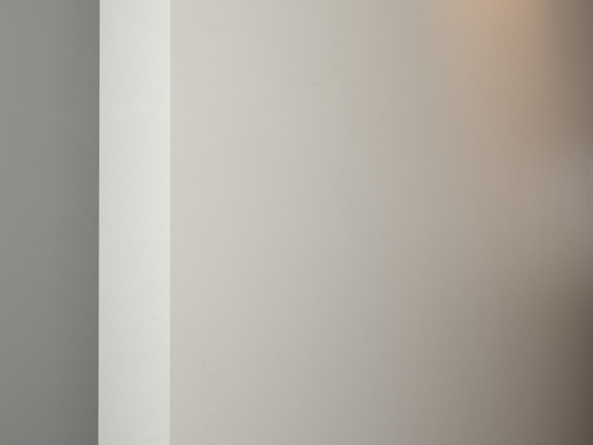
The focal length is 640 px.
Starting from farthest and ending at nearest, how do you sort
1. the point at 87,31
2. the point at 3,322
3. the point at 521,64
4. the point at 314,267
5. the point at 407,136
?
1. the point at 521,64
2. the point at 87,31
3. the point at 3,322
4. the point at 407,136
5. the point at 314,267

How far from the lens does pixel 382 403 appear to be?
1.25 meters

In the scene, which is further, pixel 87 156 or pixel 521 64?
pixel 521 64

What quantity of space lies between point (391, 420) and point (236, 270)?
578 millimetres

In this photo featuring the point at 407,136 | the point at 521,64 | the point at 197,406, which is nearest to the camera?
the point at 197,406

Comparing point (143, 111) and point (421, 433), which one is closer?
point (143, 111)

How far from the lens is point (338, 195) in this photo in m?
1.14

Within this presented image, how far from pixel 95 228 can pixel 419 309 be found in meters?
1.03

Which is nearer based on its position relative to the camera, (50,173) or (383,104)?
(383,104)

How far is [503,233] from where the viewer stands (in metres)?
1.96

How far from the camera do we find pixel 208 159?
0.86 metres

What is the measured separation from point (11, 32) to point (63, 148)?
327mm

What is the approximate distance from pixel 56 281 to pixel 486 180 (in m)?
1.25

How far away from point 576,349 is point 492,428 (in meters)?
1.22

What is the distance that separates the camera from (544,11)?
8.11ft

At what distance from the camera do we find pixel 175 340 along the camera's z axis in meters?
0.79

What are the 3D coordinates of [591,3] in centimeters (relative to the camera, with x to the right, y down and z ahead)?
(150, -111, 333)

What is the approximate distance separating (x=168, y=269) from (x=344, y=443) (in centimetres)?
53

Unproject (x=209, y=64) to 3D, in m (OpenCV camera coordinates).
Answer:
(-0.12, -0.21, 0.87)

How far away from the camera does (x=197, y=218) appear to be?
0.84 m

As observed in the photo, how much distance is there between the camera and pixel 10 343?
168 centimetres

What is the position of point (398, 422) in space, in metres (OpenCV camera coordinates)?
(0.21, 0.41, 1.31)

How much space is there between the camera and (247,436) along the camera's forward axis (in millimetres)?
899
